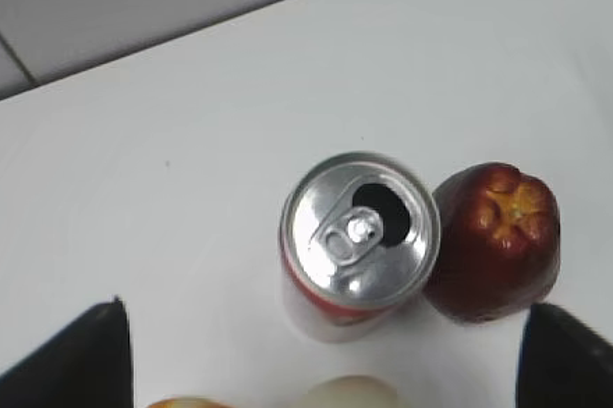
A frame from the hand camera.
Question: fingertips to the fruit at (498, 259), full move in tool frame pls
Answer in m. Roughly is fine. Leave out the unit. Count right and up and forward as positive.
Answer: [+0.07, -0.06, +0.16]

